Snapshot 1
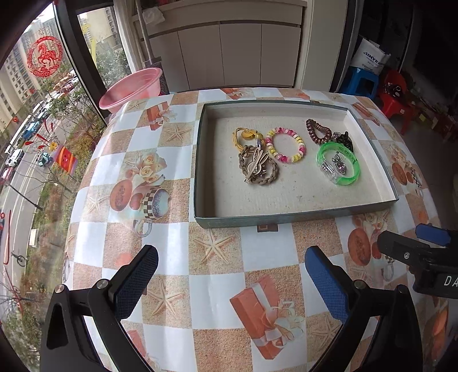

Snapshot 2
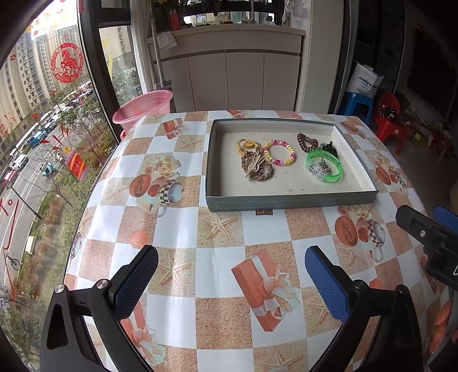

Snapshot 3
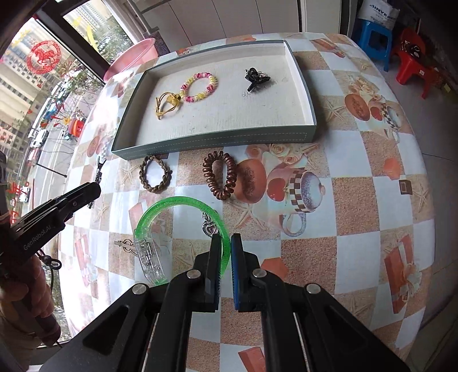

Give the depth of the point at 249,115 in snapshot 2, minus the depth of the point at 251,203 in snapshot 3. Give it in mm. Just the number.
244
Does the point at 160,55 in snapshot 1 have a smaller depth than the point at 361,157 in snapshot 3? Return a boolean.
False
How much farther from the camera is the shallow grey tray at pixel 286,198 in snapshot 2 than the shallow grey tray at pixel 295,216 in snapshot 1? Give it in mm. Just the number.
48
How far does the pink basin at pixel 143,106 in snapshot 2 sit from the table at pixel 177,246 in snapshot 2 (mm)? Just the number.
1144
